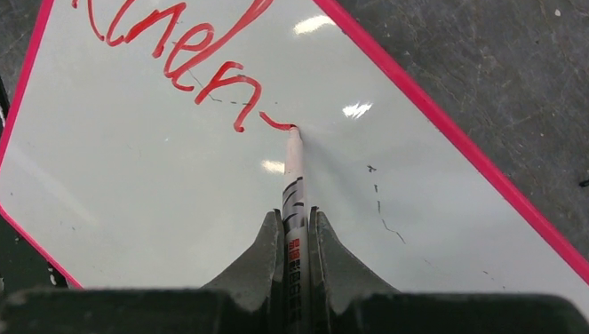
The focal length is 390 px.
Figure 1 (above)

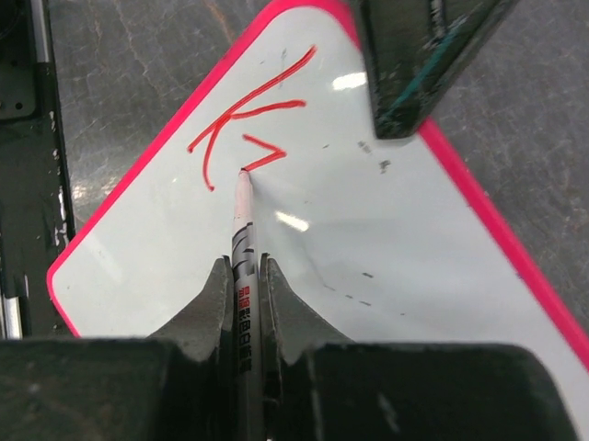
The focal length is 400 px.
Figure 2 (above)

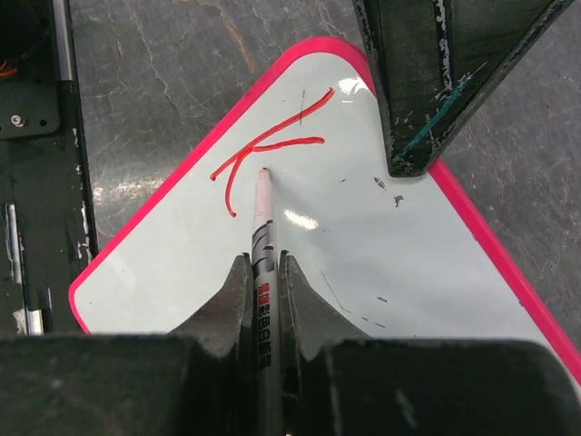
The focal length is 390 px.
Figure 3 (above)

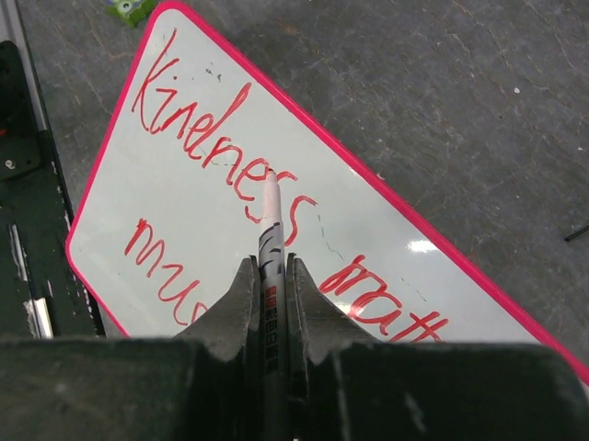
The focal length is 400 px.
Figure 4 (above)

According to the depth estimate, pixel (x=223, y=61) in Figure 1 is 7.3 in from the camera.
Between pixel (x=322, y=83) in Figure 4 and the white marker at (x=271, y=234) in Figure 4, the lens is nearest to the white marker at (x=271, y=234) in Figure 4.
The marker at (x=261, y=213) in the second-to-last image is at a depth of 6.3 in.
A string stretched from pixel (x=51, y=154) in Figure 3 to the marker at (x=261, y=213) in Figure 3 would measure 11.3 in.
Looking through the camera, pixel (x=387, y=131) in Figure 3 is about 5.8 in away.
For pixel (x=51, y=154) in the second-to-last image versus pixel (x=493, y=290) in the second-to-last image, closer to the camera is pixel (x=493, y=290) in the second-to-last image.
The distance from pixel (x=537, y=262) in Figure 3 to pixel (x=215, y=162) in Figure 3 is 13.3 in.
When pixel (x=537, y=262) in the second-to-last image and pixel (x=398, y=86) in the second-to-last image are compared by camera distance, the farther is pixel (x=537, y=262) in the second-to-last image.
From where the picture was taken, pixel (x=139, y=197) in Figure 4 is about 13.4 in away.
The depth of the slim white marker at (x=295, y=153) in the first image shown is 6.7 in.
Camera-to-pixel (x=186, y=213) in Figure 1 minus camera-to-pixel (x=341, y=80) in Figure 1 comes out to 2.8 in.
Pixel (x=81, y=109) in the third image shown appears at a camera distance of 14.2 in.
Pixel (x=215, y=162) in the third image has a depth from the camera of 7.9 in.
